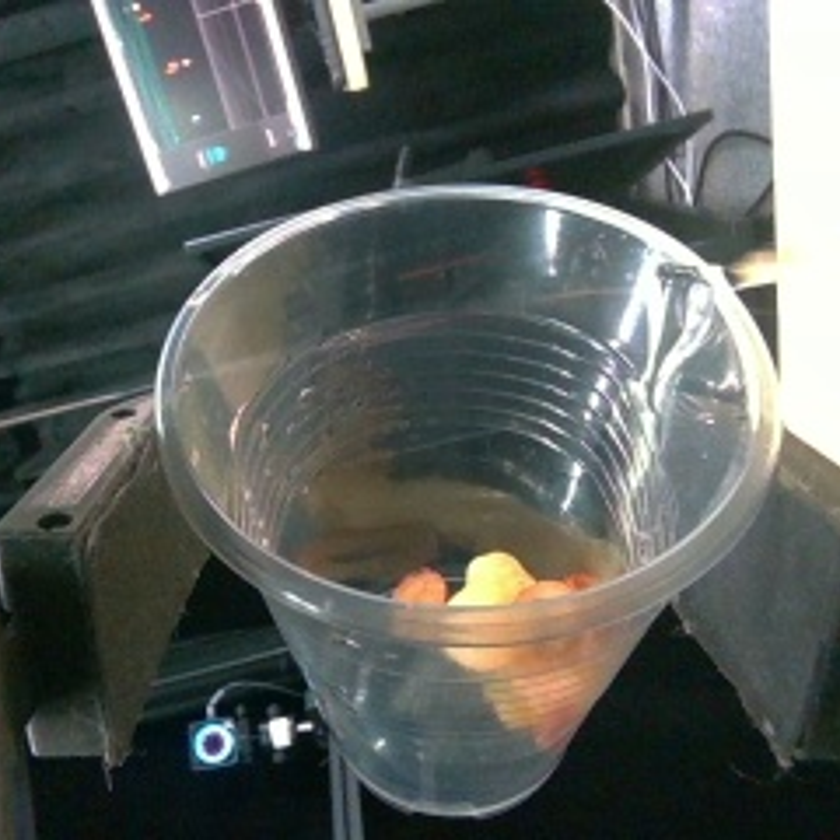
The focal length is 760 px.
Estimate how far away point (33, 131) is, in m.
2.009
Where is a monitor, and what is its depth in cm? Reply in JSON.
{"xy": [201, 89], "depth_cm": 164.3}
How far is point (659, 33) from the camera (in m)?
1.773
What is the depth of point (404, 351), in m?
0.123
